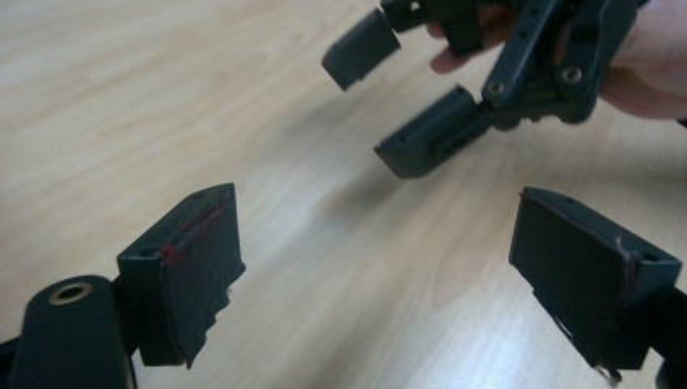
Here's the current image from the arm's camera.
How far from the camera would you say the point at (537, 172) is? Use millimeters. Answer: 253
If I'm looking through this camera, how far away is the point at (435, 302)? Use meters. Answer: 0.183
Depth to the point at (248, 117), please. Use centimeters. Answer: 25.0
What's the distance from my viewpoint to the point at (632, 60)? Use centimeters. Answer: 13.4
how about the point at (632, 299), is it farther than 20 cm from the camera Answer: Nope.
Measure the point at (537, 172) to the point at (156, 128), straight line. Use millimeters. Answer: 267
